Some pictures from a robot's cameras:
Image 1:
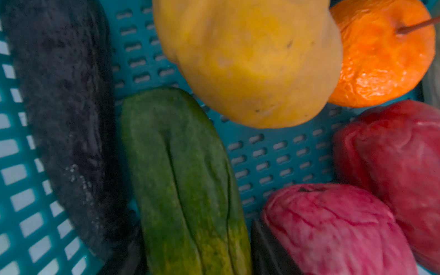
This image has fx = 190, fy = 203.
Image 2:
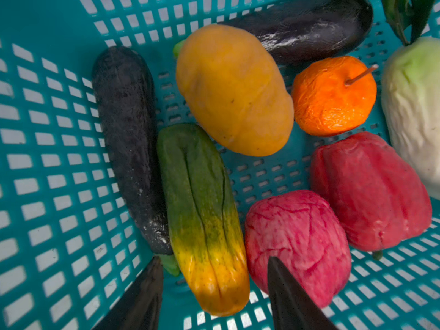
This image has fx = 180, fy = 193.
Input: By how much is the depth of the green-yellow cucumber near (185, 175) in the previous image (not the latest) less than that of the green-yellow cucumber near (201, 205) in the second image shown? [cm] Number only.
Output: 4.2
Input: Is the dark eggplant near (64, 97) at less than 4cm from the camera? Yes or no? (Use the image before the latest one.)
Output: no
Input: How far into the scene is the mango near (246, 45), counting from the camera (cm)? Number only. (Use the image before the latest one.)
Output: 5.3
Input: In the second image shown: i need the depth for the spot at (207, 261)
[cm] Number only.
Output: 11.4
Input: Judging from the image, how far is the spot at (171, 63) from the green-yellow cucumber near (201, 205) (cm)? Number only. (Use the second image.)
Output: 11.6
